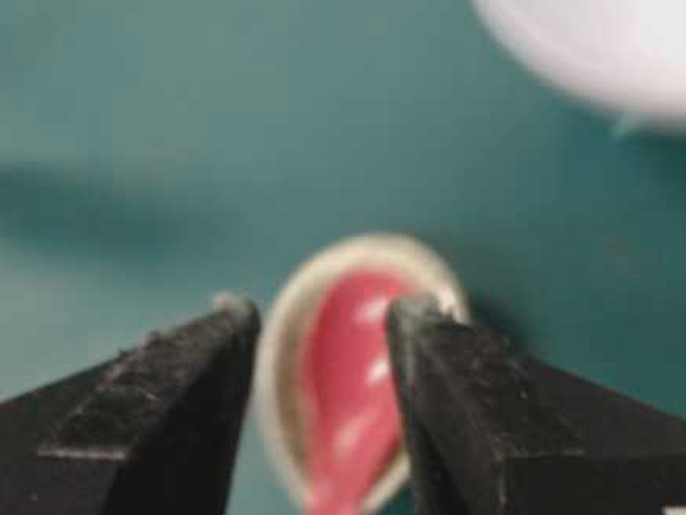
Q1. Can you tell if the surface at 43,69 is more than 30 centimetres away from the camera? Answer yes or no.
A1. yes

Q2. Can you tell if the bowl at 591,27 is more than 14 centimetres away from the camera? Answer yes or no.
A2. yes

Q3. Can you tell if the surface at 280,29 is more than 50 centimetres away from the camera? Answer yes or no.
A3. no

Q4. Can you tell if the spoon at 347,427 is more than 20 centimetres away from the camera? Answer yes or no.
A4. yes

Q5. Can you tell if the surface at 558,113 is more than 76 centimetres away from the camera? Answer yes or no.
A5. no

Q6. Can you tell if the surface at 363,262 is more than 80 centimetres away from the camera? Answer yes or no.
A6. no

